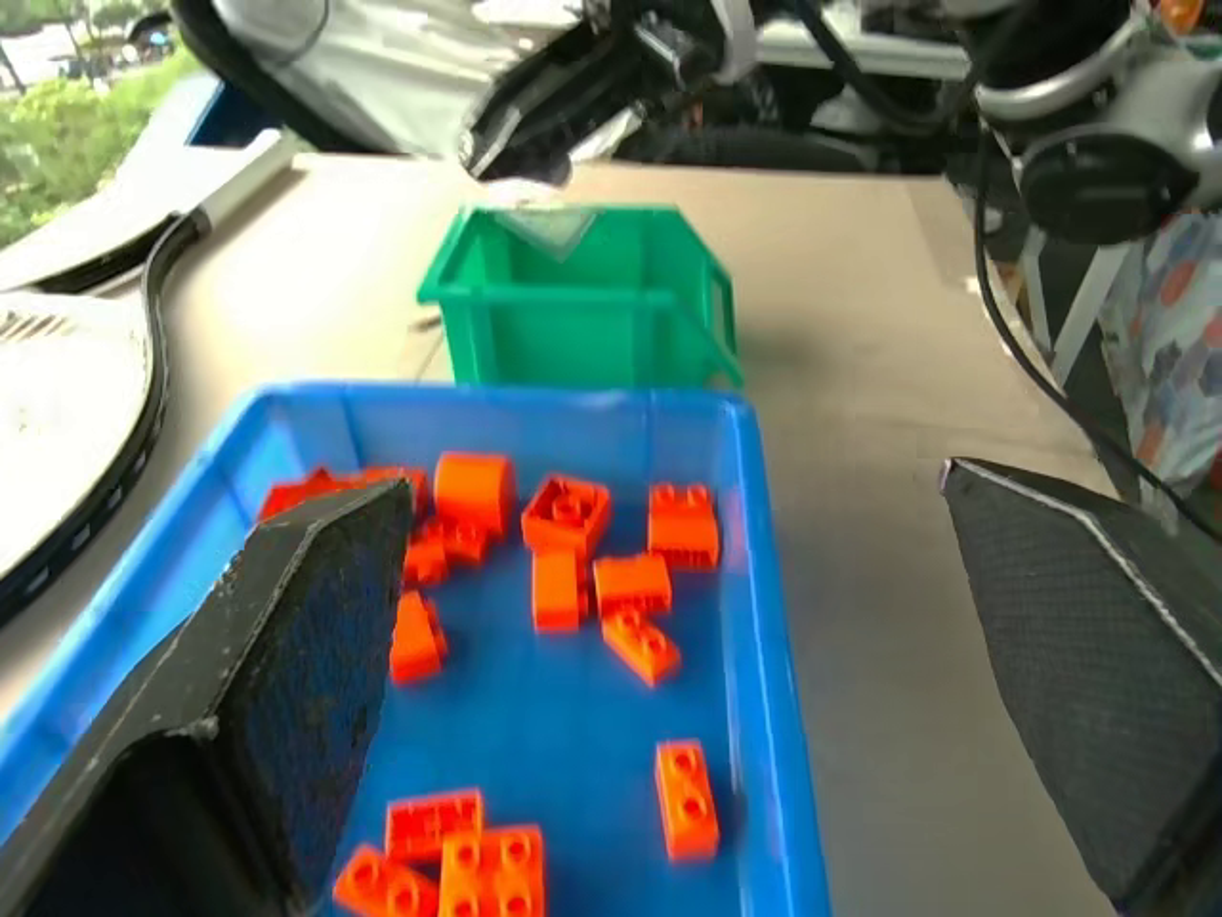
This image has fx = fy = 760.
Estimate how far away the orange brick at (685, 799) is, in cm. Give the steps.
Actual size ≈ 3.5 cm
Opposite edges: (677, 741), (695, 858)
Size in pixels = √((695 − 677)² + (858 − 741)²) = 118 px
Depth = focal length × actual size / size in pixels = 760 × 3.5 / 118 = 22.5 cm
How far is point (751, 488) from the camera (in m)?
0.28
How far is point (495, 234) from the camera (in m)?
0.46
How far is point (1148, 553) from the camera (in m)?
0.07
